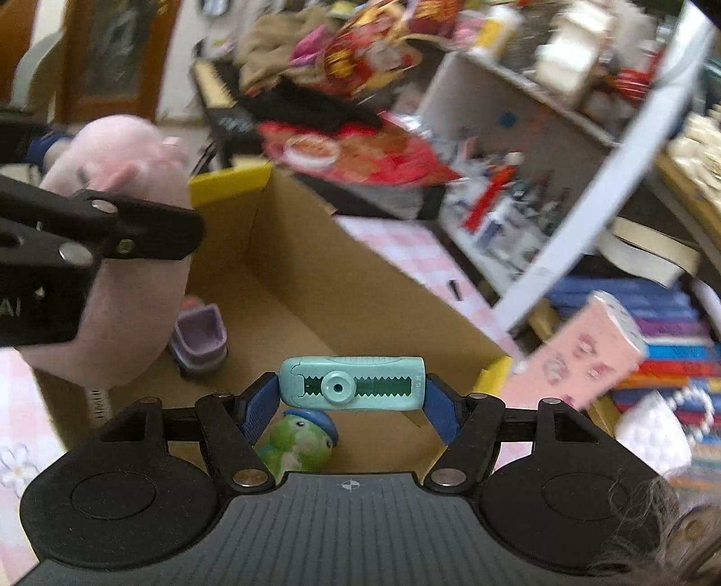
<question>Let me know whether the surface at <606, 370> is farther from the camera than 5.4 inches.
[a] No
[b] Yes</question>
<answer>b</answer>
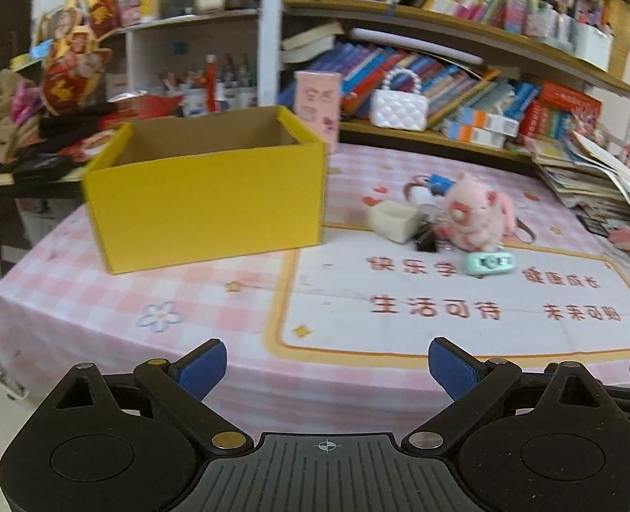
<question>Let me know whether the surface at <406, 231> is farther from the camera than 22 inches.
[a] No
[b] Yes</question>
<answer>a</answer>
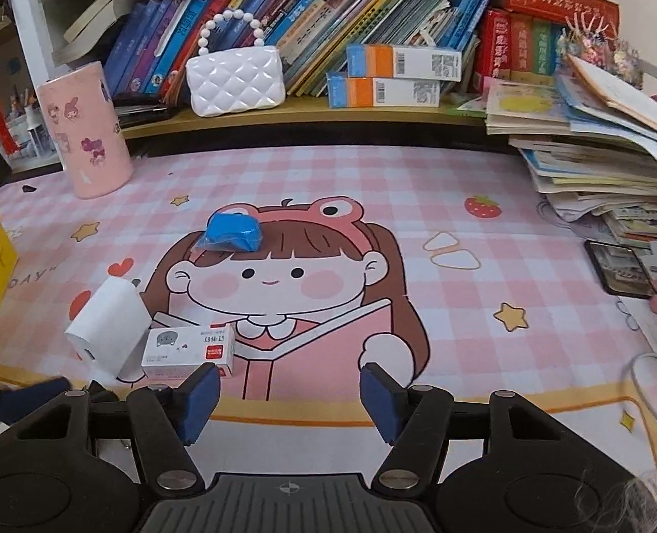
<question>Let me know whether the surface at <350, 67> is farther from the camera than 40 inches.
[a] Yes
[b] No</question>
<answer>b</answer>
